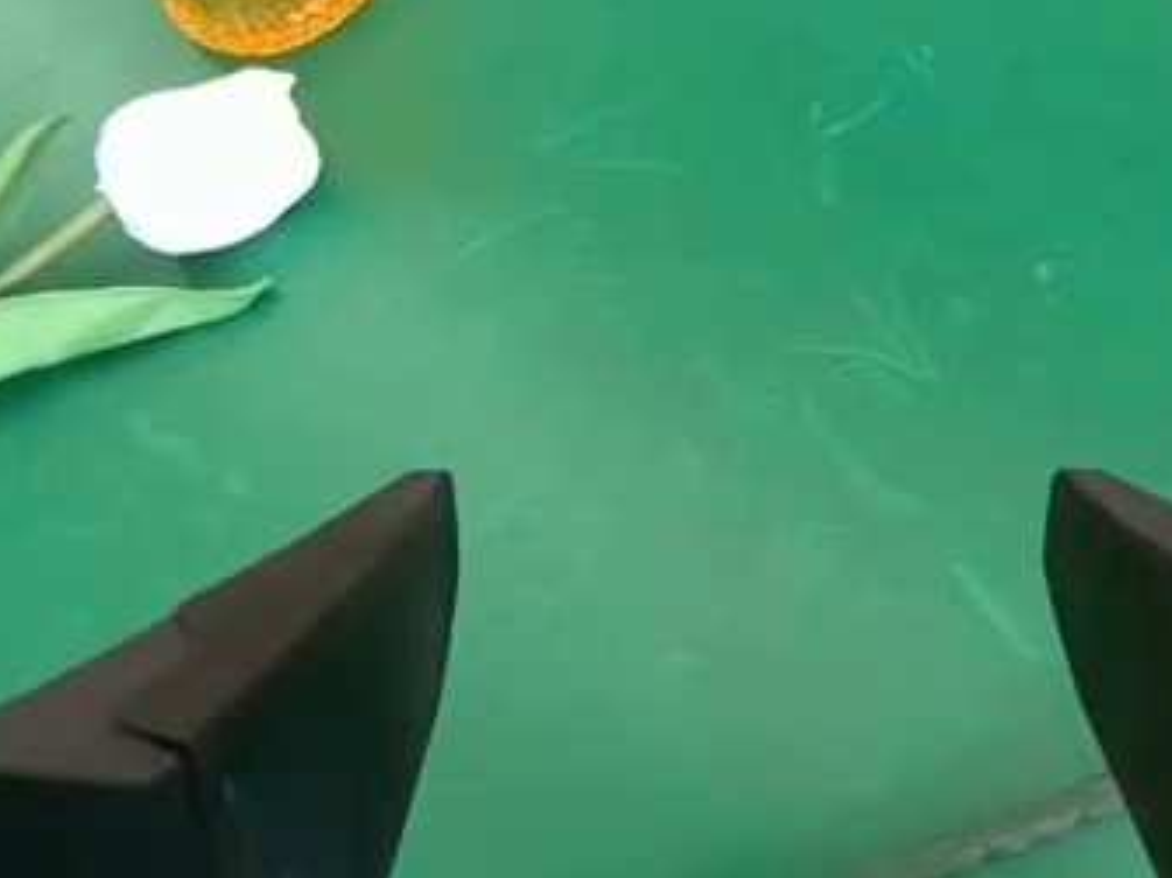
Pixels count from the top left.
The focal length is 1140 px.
- Suppose the image were accidentally flipped top-to-bottom. On which side of centre would the white bud then be, left or right?
= left
- In a left-right mirrored copy of this photo, which side shows the white bud, right or left?
= right
